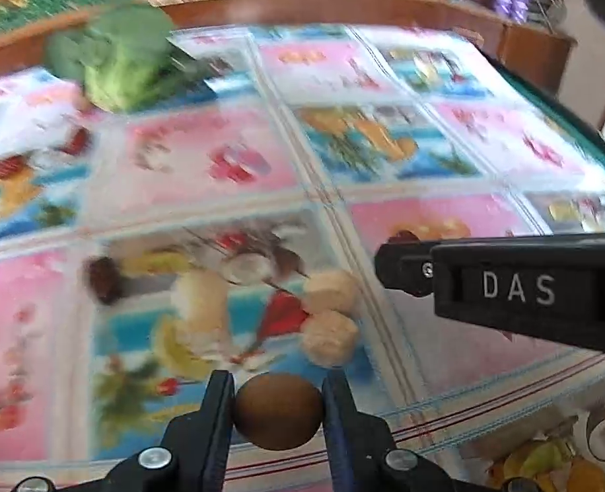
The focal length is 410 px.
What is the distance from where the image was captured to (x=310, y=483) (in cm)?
13.2

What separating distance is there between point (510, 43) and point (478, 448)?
1.465m

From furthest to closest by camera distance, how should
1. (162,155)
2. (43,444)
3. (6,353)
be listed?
(162,155), (6,353), (43,444)

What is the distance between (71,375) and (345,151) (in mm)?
233

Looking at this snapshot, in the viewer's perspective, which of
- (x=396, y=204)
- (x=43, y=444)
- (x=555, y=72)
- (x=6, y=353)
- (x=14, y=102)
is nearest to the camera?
(x=43, y=444)

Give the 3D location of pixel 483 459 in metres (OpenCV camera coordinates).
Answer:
(0.077, 0.086, 0.139)

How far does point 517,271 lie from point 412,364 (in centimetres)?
11.5

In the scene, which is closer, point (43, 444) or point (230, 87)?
point (43, 444)

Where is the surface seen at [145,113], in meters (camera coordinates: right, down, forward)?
(-0.139, -0.122, 0.335)

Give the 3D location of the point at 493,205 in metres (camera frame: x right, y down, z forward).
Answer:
(0.134, -0.030, 0.263)

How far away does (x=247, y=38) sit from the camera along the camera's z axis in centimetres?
46.1

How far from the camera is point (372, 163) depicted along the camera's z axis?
0.286 metres

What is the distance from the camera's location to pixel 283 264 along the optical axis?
20.9 cm

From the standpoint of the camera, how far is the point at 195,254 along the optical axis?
0.211m

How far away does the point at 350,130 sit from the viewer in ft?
1.052

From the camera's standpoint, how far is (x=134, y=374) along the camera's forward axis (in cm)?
15.9

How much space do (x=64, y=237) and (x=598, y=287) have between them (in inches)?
9.95

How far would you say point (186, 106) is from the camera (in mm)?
343

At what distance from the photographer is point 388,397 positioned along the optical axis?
0.524ft

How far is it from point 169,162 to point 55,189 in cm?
8.7

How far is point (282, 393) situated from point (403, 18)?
4.534 ft

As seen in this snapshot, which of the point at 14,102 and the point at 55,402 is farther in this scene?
the point at 14,102

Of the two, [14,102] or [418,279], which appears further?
[14,102]
